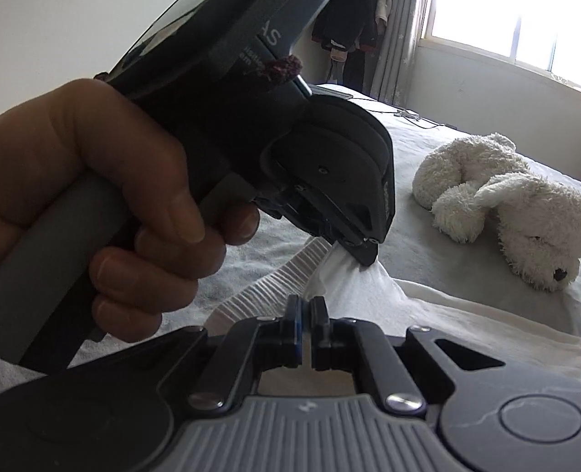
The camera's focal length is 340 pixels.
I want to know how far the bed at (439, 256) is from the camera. 12.5 inches
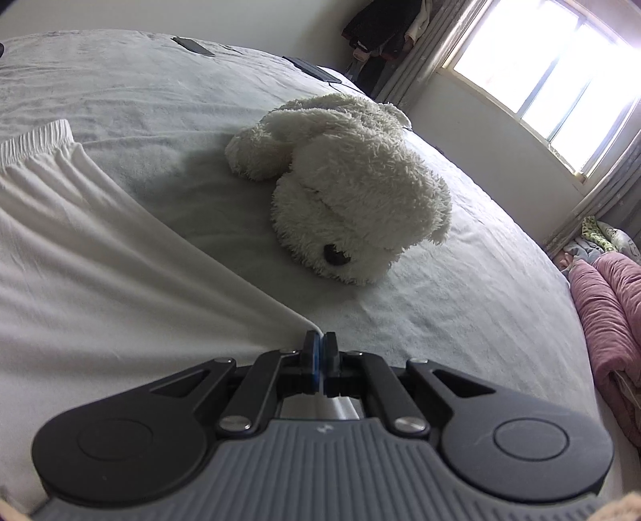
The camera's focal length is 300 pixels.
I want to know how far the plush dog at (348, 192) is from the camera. 7.6 inches
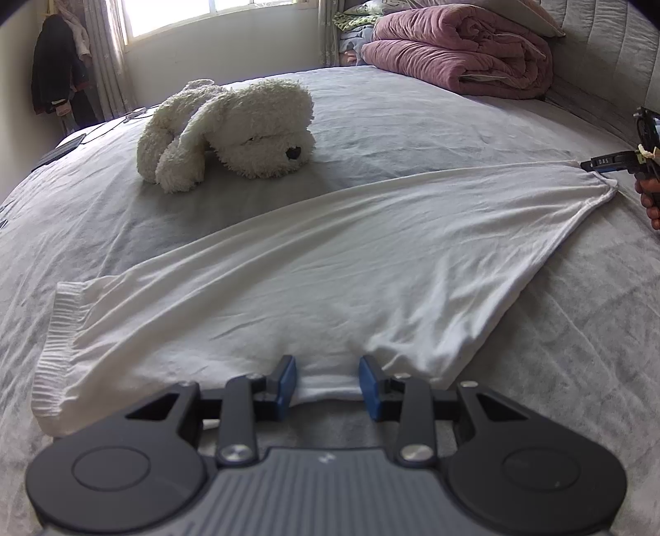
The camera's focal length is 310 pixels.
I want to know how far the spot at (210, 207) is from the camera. 11.4 inches
